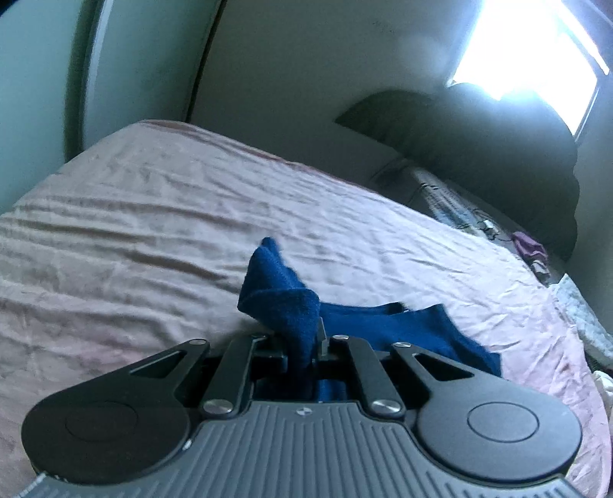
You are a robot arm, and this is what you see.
How much farther into the scene does the surface at (x=404, y=104) lie than the pink bedsheet at (x=153, y=229)? Round it. Tell me briefly.
=> Something like 92 centimeters.
